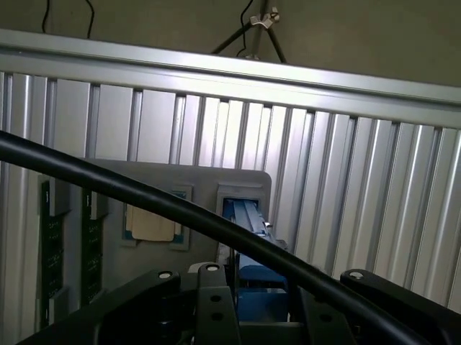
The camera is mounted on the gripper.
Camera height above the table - 0.263m
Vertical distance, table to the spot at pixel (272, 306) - 0.162m
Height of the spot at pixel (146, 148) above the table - 0.000m
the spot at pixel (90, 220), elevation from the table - 0.025m
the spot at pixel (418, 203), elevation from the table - 0.000m
